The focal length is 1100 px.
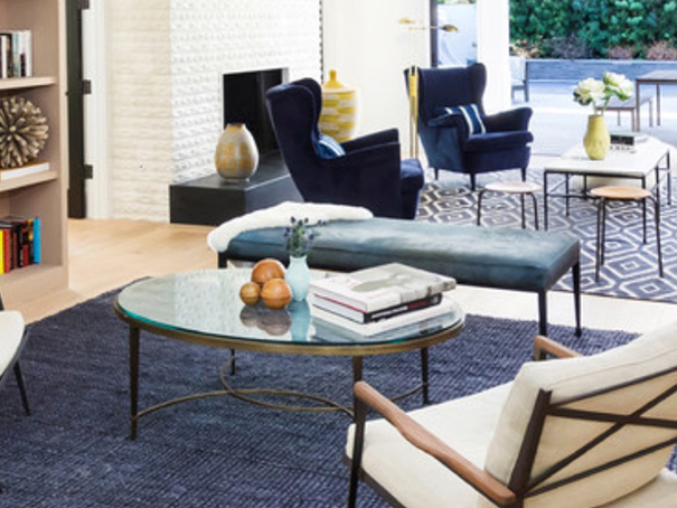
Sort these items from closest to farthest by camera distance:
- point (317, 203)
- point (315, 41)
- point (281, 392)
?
point (281, 392) < point (317, 203) < point (315, 41)

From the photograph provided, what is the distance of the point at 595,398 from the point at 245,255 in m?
3.10

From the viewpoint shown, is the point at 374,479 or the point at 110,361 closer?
the point at 374,479

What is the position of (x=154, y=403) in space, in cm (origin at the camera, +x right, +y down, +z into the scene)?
(-65, 53, 391)

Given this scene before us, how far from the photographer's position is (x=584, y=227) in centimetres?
702

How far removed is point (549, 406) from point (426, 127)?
674cm

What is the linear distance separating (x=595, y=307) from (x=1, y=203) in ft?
10.1

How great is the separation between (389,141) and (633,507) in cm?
438

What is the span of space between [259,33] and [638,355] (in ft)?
22.2

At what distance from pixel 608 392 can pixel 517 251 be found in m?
2.41

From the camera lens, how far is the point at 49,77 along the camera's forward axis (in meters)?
5.53

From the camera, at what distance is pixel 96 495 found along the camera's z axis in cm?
314

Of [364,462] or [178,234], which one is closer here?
[364,462]

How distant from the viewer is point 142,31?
7384mm

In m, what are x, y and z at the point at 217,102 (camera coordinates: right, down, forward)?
(-0.87, -1.10, 7.95)

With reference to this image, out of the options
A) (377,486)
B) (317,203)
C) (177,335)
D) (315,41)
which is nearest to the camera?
(377,486)

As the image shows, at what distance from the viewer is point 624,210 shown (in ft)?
25.5

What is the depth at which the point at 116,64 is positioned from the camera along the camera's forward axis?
7.51 meters

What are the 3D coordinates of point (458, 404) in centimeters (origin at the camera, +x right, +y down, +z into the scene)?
(29, 36, 264)

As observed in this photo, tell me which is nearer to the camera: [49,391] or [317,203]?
[49,391]

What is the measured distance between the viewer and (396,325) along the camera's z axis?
130 inches

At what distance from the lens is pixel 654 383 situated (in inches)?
82.3

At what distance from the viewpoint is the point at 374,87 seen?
11.0 m
